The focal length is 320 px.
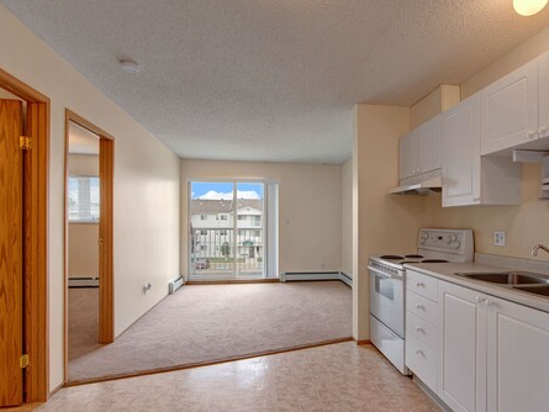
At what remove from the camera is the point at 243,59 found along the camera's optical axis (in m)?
2.56

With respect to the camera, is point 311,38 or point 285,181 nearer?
point 311,38

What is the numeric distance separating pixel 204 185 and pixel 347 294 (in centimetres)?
360

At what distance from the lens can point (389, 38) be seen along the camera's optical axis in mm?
2141

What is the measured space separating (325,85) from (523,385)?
102 inches

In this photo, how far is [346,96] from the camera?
3154mm

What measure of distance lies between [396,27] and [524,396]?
2.16 metres

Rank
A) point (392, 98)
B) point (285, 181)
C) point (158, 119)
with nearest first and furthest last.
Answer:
point (392, 98) → point (158, 119) → point (285, 181)

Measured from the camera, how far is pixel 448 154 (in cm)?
243

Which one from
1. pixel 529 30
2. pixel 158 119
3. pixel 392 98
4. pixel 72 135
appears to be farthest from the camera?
pixel 72 135

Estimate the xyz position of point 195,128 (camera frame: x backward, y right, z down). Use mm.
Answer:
(-4500, -1004, -1013)

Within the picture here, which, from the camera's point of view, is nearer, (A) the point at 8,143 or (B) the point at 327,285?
(A) the point at 8,143

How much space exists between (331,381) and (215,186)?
500 cm

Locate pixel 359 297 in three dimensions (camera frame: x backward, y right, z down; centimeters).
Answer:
(-316, 89, 95)

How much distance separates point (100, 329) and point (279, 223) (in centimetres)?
374

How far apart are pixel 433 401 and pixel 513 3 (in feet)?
8.16

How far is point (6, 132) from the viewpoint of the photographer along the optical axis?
244 cm

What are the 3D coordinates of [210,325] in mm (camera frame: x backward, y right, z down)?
(-3979, -747, 1457)

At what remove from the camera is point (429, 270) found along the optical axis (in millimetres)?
2103

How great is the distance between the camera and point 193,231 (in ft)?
22.3

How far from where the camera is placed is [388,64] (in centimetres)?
248

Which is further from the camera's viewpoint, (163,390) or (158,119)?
(158,119)

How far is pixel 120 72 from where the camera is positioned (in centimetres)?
292
